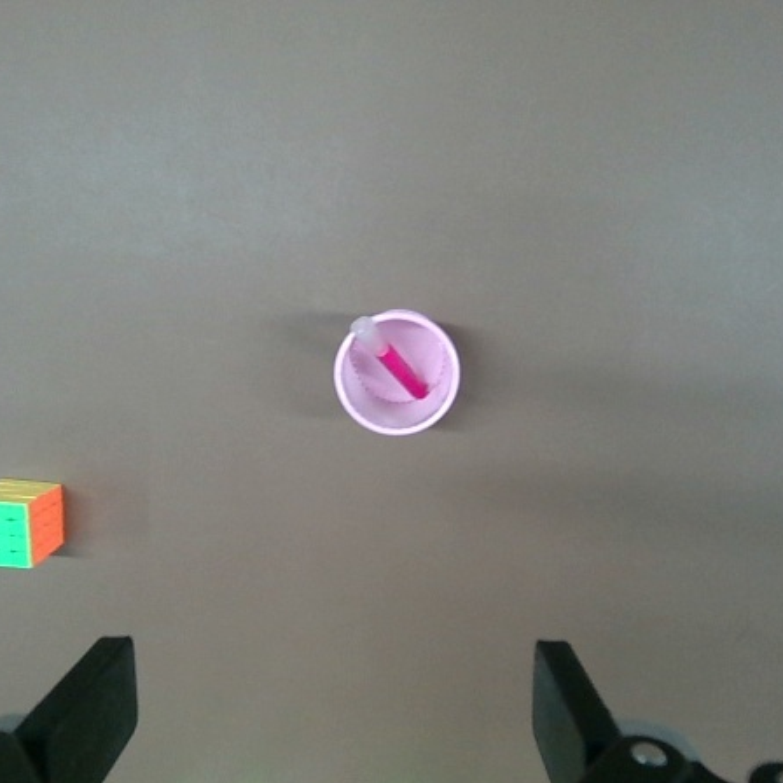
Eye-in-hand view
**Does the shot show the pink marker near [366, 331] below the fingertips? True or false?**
False.

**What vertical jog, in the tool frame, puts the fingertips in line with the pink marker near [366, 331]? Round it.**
Go 10 centimeters up.

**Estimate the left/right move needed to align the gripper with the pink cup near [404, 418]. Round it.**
Around 3 centimeters to the right.

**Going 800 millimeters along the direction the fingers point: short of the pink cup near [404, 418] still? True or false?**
False

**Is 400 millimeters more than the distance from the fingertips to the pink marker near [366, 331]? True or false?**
True

